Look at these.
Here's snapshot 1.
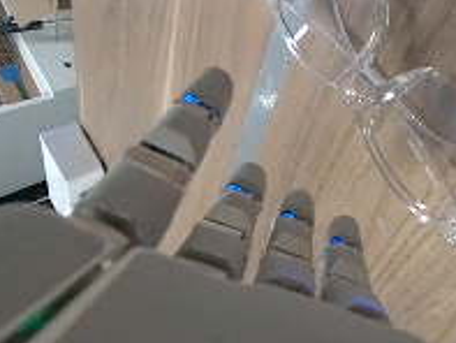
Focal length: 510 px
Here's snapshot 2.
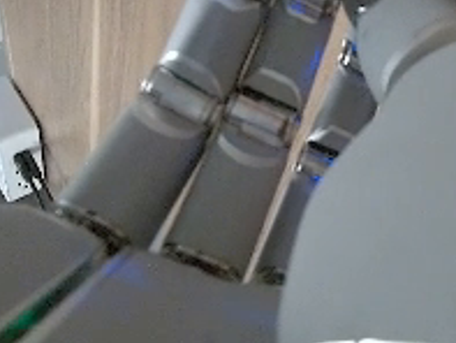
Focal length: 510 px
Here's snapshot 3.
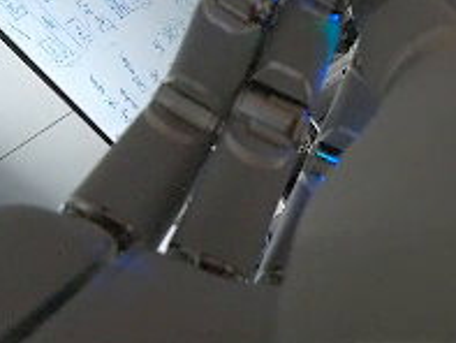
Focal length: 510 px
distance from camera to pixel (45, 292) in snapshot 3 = 73 mm.
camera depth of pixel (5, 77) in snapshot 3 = 2352 mm.
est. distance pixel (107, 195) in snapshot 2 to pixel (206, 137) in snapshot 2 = 22 mm.
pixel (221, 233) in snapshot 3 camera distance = 103 mm.
